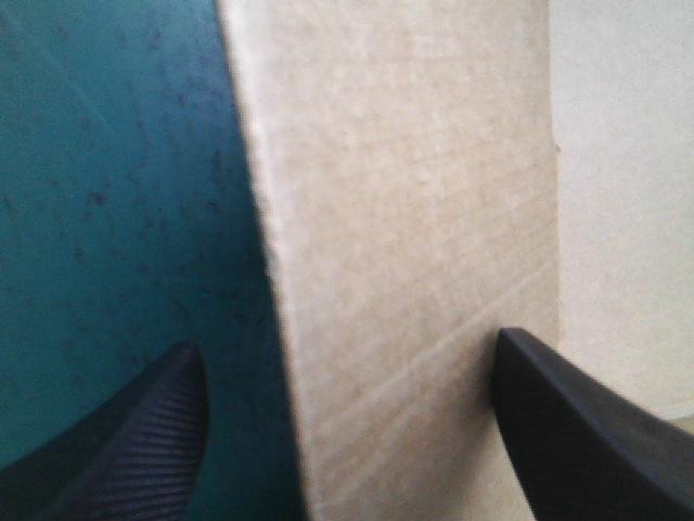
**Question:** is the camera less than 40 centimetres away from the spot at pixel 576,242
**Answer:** Yes

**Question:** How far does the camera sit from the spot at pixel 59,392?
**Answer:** 18.8 centimetres

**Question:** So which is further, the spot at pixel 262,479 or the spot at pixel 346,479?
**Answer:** The spot at pixel 262,479

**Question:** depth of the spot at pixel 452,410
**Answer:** 10.8 centimetres

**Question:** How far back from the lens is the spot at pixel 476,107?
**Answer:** 11.6 centimetres

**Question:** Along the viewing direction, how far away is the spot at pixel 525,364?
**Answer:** 10.1 centimetres

